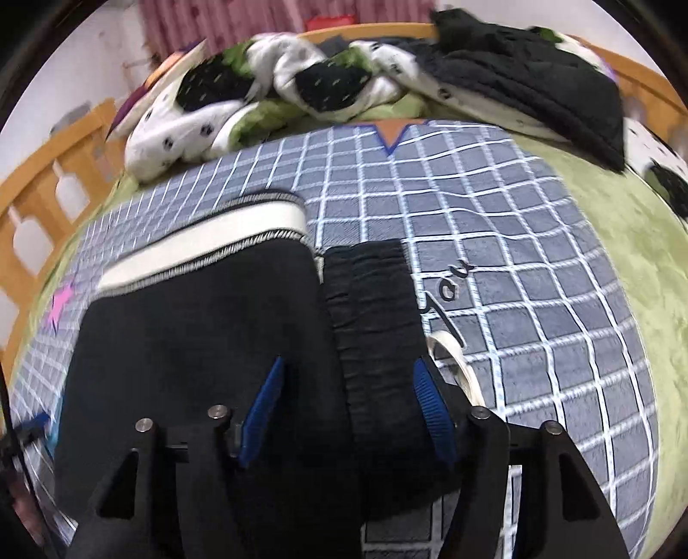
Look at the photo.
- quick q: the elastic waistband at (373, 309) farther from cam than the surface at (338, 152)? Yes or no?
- No.
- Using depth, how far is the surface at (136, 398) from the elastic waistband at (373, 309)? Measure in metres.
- Approximately 0.155m.
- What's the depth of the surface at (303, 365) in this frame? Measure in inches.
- Approximately 4.4in.
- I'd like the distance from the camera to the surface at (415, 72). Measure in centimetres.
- Approximately 38.6cm.
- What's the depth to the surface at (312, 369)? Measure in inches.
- Approximately 4.4in.
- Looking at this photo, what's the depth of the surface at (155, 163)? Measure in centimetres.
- Approximately 43.8cm.
